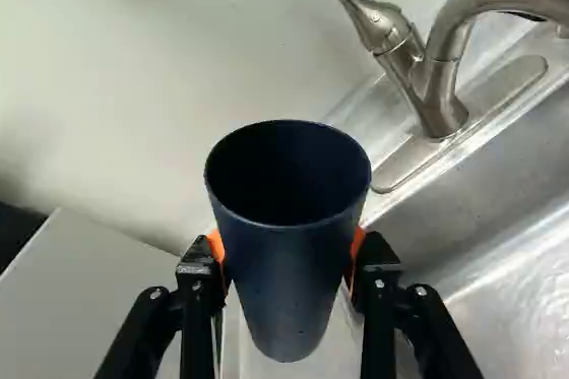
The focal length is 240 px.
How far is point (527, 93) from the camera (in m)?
0.281
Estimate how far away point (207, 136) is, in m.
0.403
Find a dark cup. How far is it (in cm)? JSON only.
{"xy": [289, 181], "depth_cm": 16.7}
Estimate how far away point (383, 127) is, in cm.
40.4
